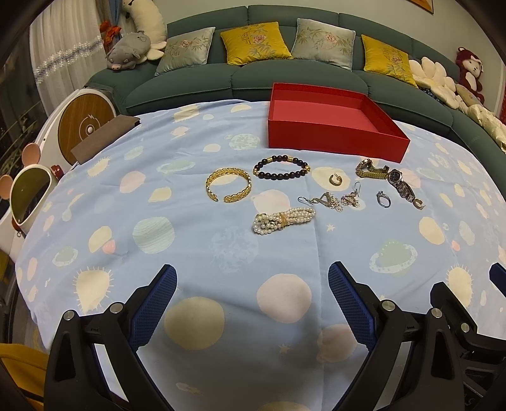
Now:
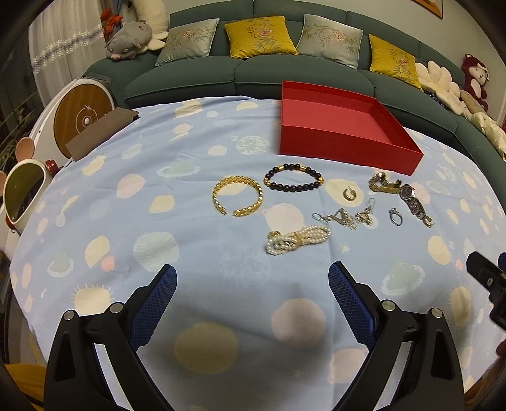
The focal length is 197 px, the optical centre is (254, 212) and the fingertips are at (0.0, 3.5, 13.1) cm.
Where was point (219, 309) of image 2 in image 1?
[209, 285]
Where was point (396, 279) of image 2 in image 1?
[385, 257]
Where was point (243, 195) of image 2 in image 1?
[234, 184]
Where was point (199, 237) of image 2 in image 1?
[193, 221]
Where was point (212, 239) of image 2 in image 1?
[204, 223]
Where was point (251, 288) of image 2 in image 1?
[239, 265]
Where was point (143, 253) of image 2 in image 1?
[141, 236]
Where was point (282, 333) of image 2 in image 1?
[268, 306]
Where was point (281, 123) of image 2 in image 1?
[269, 118]
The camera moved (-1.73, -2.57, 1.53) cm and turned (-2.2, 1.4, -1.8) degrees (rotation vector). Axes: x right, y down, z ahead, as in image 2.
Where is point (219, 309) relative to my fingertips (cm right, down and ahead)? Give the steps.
In image 1: (209, 285)
Lens distortion: too large to triangulate
Depth: about 15.2 cm
Right of the camera: about -2.9 cm
Down from the camera: about 8.4 cm
Offset = (right, down, depth) - fingertips = (-2.9, 8.4, 15.2) - (0.0, 3.5, 13.1) = (-2.9, 4.9, 2.1) cm
Is that point where the fingertips would close? no
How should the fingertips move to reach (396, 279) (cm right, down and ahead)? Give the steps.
In image 1: (385, 257)
Lens distortion: too large to triangulate
Depth: about 15.9 cm
Right of the camera: about 15.0 cm
Down from the camera: about 7.0 cm
Offset = (right, down, depth) - fingertips = (15.0, 7.0, 15.9) - (0.0, 3.5, 13.1) = (15.0, 3.5, 2.8) cm
Is that point where the fingertips would close? no
